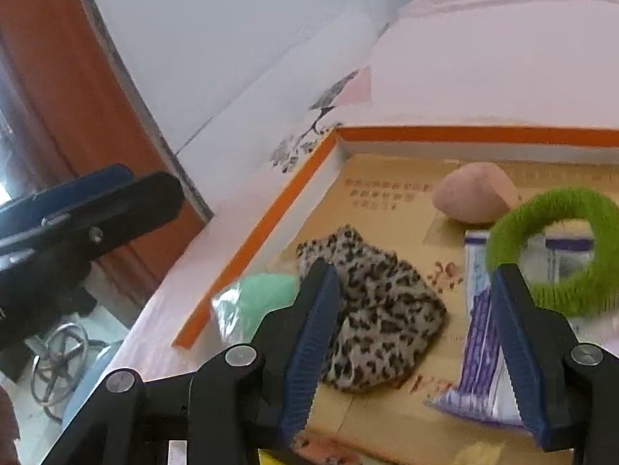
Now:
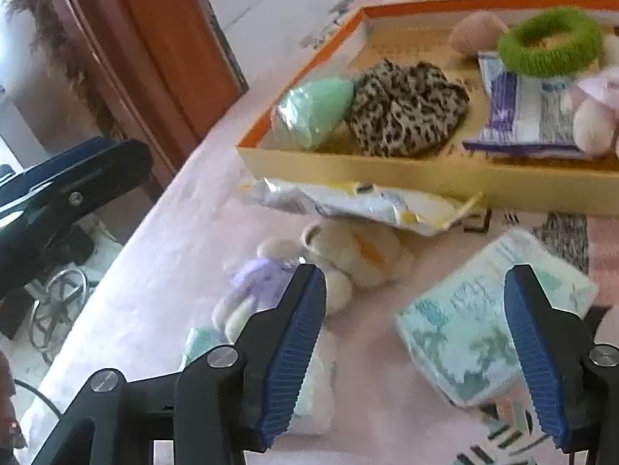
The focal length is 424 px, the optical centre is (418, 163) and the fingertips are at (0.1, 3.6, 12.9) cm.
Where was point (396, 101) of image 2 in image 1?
[351, 312]
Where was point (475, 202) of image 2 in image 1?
out of view
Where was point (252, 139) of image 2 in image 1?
[188, 335]
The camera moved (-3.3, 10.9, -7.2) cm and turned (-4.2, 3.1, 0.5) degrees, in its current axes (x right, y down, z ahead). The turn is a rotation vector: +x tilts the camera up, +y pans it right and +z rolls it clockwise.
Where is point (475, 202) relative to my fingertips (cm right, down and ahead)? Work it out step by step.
In image 1: out of view, so can't triangulate
Depth by eye ≈ 22.9 cm
Right of the camera = (x - centre x) × depth / focal length = (475 - 418) × 22.9 / 424 = 3.1 cm
Down from the camera = (y - centre y) × depth / focal length = (202 - 163) × 22.9 / 424 = 2.1 cm
Offset = (right, down, depth) - fingertips = (3.1, 2.1, 22.9) - (0.1, 3.6, 12.9) = (3.0, -1.5, 10.0) cm
Between the fingers? no
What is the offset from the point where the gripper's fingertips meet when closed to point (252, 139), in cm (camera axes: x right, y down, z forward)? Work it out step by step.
In image 1: (188, 335)
Lens distortion: too large to triangulate
Depth by eye ≈ 29.5 cm
Right of the camera ≈ -12.2 cm
Down from the camera ≈ -1.8 cm
Offset = (right, down, depth) - fingertips = (-12.2, -1.8, 29.5) - (0.1, 3.6, 12.9) = (-12.3, -5.4, 16.6) cm
Between the fingers? no
